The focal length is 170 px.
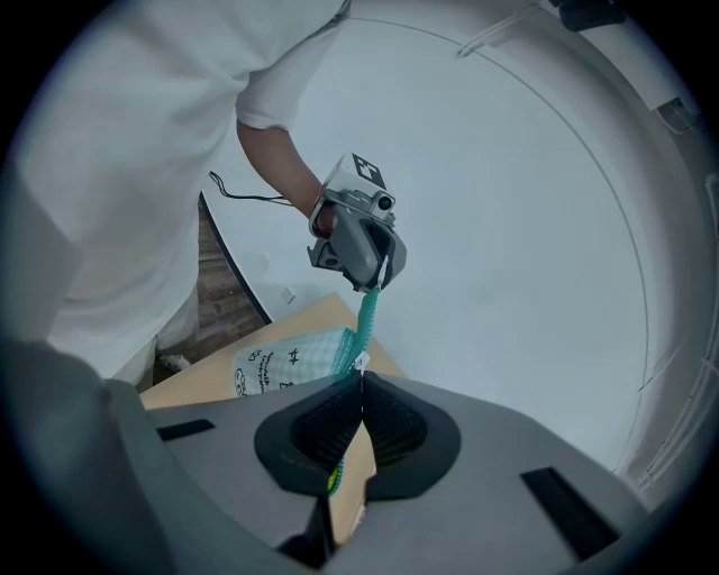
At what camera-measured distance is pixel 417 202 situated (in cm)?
65.5

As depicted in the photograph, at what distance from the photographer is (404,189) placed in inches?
25.91

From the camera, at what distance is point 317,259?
23.7cm

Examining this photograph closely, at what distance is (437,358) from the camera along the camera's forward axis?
0.780m

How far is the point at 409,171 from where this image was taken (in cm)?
63.1

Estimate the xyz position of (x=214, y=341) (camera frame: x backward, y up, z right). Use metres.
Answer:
(-0.829, -0.329, -0.920)

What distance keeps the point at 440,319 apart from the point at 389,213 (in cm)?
65.9

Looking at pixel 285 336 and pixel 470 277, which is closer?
pixel 285 336

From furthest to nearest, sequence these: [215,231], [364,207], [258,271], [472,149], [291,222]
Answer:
[215,231]
[258,271]
[291,222]
[472,149]
[364,207]

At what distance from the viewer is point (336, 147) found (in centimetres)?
70.8

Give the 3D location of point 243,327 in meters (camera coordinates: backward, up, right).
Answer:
(-1.032, -0.270, -0.834)

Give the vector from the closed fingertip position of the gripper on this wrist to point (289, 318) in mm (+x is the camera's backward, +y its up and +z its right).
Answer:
(-364, -33, -207)

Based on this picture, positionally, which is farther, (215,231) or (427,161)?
(215,231)

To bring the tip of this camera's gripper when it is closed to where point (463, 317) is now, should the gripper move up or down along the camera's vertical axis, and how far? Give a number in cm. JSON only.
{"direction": "down", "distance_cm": 7.5}

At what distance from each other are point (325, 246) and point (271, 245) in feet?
3.145

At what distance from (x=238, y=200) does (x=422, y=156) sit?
1274mm

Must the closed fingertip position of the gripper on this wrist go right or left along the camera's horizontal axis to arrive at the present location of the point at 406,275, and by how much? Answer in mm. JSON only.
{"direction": "right", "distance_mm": 204}

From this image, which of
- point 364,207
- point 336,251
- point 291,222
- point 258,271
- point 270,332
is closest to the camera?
point 336,251

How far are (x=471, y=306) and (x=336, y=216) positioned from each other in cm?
72.7

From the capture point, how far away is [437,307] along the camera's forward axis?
2.386 feet

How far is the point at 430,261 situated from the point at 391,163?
1.543 ft

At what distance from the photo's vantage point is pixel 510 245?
0.554m

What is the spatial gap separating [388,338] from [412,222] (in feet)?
1.878

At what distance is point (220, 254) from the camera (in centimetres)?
121.1

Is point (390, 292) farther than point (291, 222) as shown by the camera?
No

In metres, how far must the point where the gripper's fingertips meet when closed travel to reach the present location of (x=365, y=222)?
0.149

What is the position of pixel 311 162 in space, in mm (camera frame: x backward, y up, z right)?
(-771, 684, -273)
